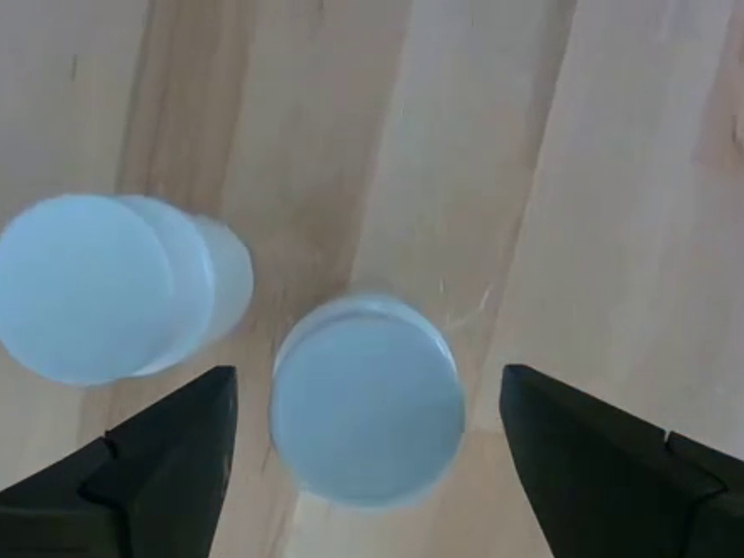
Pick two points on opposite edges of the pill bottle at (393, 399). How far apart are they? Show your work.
Physical span ≈ 3.5 cm
Endpoints: (273, 399), (464, 399)
Span in pixels = 464 - 273 = 191 px
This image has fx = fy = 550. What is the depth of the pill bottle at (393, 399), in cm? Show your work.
Depth = focal length × physical span / span in pixels = 550 × 3.5 / 191 = 10.1 cm
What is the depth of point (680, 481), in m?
0.06
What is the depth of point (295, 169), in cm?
16.8
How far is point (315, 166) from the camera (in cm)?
16.7
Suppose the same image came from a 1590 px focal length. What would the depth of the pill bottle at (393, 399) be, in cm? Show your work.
Depth = focal length × physical span / span in pixels = 1590 × 3.5 / 191 = 29.1 cm
